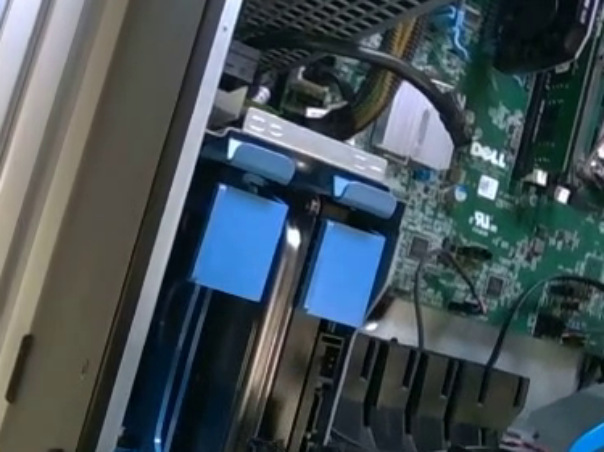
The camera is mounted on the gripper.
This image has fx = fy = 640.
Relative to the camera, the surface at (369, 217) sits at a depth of 18 cm.
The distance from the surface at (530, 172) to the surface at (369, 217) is 22 cm.
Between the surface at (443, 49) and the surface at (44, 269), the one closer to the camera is the surface at (44, 269).
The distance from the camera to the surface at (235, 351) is 18 cm.
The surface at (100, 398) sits 14 cm from the camera.
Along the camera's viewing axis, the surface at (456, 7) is 35 cm out.
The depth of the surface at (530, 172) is 38 cm.
